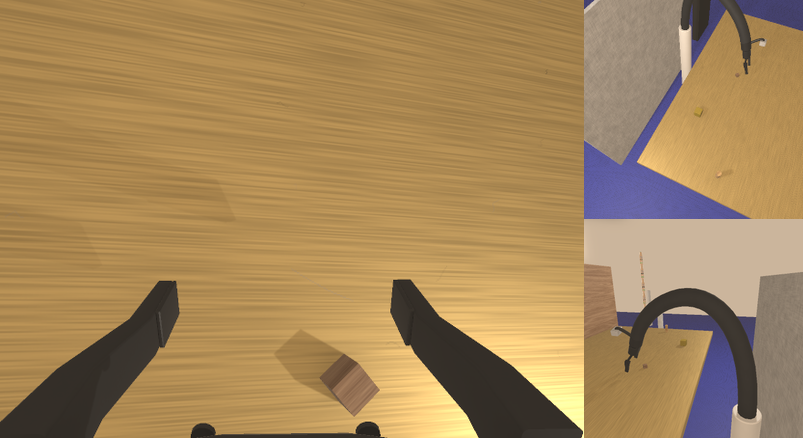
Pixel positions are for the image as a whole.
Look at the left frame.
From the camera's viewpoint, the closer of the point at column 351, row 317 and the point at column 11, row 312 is the point at column 11, row 312.
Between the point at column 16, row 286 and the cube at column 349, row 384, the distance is 15.7 centimetres.
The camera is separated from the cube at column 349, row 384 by 19.5 centimetres.
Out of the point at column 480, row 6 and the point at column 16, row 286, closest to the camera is the point at column 16, row 286.
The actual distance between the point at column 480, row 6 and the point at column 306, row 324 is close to 21.9 centimetres.
